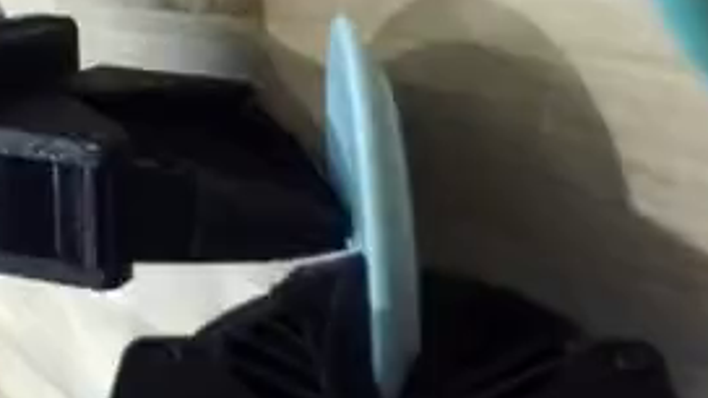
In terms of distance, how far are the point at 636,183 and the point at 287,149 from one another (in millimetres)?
116

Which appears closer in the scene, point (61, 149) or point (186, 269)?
point (61, 149)

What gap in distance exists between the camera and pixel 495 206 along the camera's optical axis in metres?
0.224

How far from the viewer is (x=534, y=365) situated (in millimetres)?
163

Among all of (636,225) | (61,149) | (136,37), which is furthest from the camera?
(136,37)

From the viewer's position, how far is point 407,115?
243mm

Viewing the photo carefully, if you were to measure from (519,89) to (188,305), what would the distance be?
8.33 inches

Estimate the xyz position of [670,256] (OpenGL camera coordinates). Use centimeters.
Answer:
(6.3, -1.1, -18.7)

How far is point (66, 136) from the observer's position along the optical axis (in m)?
0.228

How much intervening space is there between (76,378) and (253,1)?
12.37 inches

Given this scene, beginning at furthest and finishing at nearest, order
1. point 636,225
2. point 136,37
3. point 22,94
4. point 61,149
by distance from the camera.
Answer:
point 136,37 → point 22,94 → point 61,149 → point 636,225

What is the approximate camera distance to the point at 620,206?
0.636 ft

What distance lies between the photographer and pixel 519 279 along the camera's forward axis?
0.224 metres

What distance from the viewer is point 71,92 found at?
0.921 ft

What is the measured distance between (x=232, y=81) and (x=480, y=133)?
10.4cm

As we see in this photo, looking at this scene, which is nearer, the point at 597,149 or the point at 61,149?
the point at 597,149

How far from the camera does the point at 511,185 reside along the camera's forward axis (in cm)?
21.8

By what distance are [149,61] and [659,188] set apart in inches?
8.80

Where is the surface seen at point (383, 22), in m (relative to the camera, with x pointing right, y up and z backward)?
(0.008, 0.045, -0.241)

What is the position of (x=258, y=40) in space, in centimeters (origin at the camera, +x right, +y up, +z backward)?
(-2.9, 4.8, -29.2)

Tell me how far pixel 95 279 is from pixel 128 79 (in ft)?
0.268

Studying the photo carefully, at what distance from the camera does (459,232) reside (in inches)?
9.31

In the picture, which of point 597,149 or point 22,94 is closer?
point 597,149
